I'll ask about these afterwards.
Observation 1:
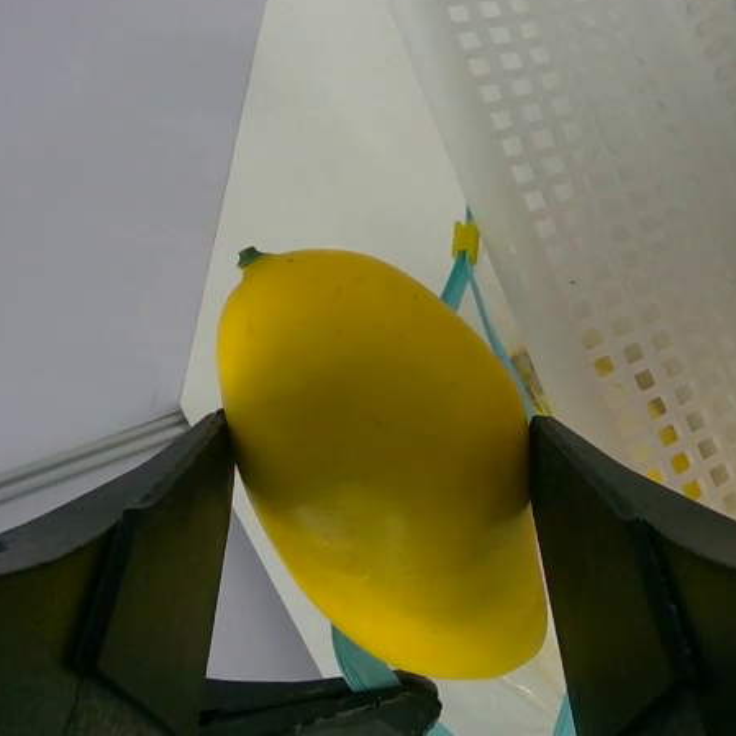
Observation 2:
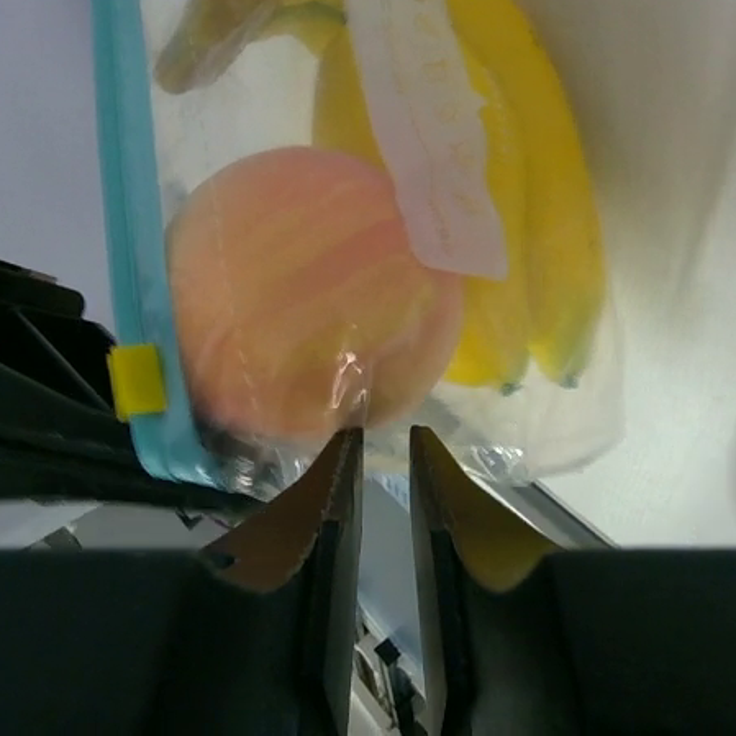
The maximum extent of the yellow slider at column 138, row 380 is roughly 0.5 in.
